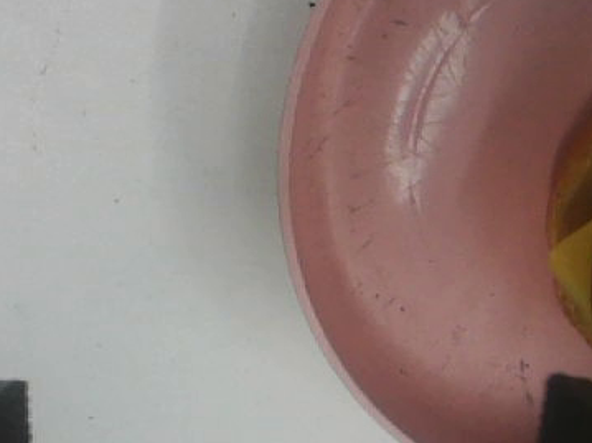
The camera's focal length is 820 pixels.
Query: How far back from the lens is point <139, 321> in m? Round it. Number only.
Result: 0.26
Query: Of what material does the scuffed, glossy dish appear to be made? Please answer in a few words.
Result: It appears to be plastic
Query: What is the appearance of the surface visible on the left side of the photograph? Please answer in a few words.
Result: A plain whitish surface with small dark specks
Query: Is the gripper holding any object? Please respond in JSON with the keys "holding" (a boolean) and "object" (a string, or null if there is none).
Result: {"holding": false, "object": null}
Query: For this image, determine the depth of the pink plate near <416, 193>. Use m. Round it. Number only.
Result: 0.25
